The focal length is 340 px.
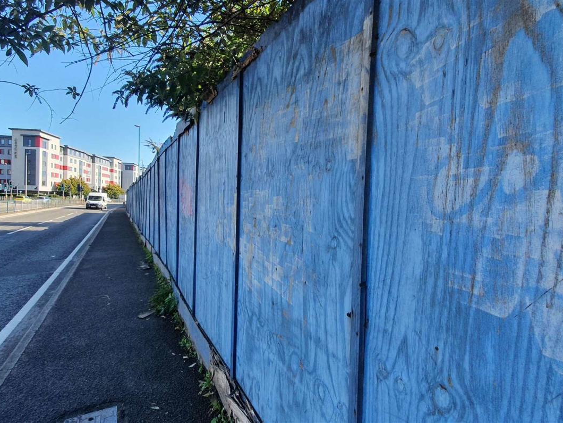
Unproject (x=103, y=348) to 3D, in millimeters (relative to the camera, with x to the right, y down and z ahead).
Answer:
(-2081, 1596, 3870)

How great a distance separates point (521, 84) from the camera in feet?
2.69

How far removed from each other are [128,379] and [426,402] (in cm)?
310

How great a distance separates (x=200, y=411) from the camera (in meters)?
2.82

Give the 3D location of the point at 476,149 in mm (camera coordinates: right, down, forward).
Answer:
(507, -161, 908)

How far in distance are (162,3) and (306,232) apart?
2.46 m

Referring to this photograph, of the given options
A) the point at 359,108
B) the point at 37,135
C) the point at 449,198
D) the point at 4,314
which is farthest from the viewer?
the point at 37,135

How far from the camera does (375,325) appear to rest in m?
1.25

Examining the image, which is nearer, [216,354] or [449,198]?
[449,198]

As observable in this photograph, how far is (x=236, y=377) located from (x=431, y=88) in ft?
7.75

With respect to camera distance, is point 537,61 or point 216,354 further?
point 216,354

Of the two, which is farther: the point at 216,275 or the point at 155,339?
the point at 155,339

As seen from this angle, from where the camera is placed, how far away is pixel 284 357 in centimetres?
185

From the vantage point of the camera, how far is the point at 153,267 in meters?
8.35

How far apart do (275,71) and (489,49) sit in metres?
1.36

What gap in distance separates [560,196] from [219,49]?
305 cm

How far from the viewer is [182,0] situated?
102 inches

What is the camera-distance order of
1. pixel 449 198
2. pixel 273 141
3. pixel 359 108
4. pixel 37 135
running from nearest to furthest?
1. pixel 449 198
2. pixel 359 108
3. pixel 273 141
4. pixel 37 135

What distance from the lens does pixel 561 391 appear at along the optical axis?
2.45 feet

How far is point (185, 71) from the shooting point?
2861 mm

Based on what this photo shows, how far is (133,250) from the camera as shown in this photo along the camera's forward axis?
11053 millimetres

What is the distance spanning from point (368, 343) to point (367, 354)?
0.14 ft

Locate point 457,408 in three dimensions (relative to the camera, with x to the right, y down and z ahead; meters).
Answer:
(0.48, 0.54, 0.96)
